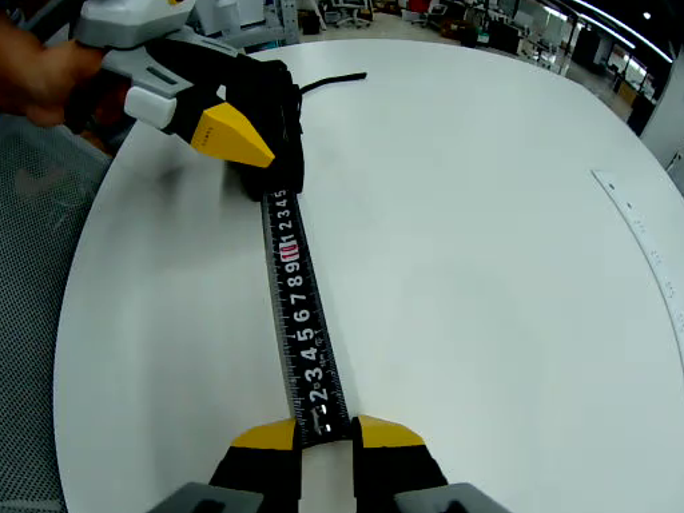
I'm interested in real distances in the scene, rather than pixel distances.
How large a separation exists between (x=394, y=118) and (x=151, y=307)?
267 mm

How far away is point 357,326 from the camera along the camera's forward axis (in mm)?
144

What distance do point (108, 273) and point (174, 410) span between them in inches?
5.00

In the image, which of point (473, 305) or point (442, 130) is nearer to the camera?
point (473, 305)

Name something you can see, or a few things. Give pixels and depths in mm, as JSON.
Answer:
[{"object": "case", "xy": [267, 118], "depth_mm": 155}, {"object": "blade", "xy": [297, 315], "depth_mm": 128}]

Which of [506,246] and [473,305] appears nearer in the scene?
[473,305]

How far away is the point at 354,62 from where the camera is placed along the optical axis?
14.13 inches

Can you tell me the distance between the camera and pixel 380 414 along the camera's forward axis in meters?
0.119

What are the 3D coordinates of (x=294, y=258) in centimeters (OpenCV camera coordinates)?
(-2.5, 0.1, 14.7)

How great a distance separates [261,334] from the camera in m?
0.142

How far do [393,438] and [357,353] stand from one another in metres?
0.057

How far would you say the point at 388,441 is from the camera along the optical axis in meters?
0.081

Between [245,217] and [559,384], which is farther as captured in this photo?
[245,217]

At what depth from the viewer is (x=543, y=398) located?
0.117m

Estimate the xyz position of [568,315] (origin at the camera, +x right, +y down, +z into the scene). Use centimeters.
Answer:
(15.5, 3.5, 14.3)

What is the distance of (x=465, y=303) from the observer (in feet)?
0.493

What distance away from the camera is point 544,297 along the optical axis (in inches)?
5.95

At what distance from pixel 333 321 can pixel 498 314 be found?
98 millimetres
